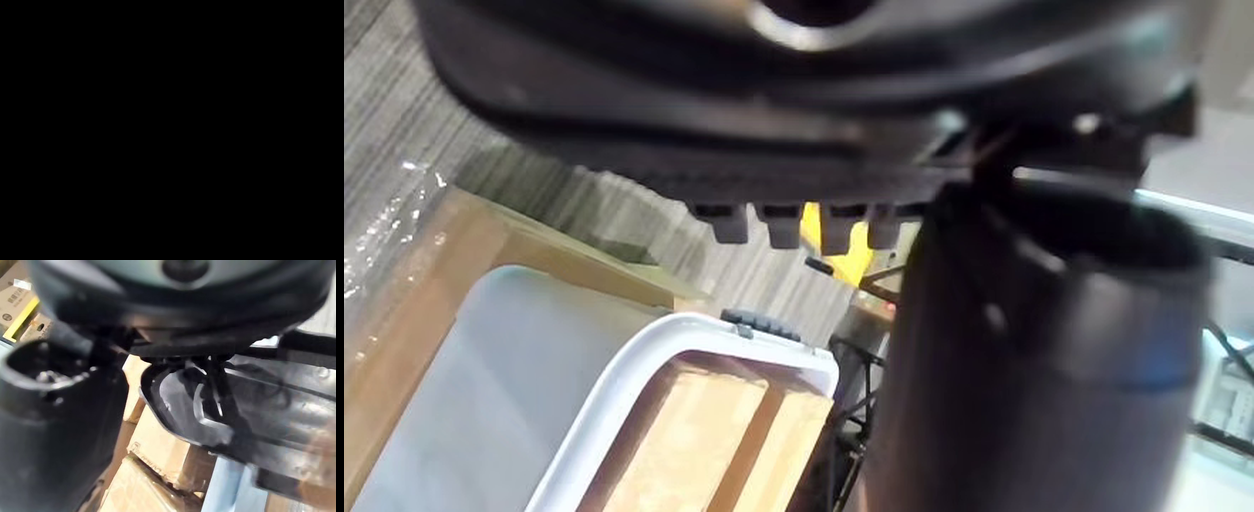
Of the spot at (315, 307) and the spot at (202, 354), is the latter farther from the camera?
yes

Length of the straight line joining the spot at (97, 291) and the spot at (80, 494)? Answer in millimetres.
70 mm

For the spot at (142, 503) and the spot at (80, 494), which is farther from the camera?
the spot at (142, 503)

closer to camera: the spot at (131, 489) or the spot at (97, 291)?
the spot at (97, 291)

